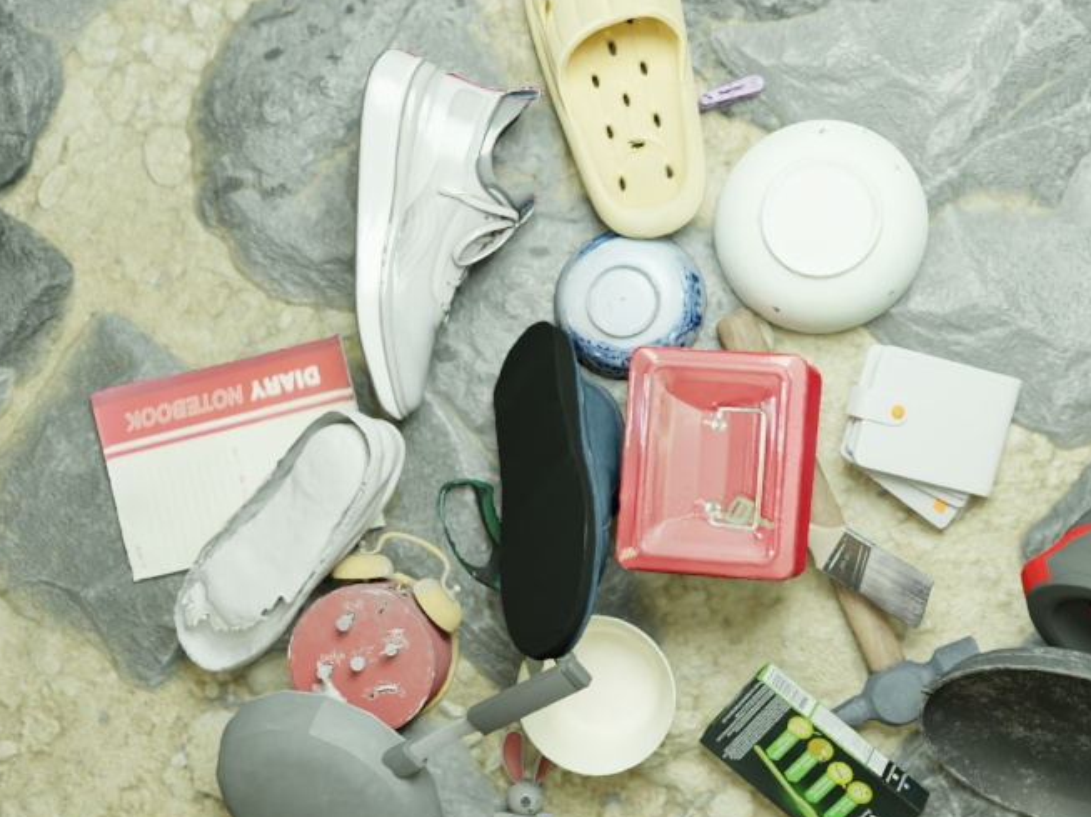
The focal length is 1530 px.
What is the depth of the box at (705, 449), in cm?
106.2
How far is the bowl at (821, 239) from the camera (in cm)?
107.7
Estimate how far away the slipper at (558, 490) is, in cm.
106.7
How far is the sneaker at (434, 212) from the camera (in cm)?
110.9
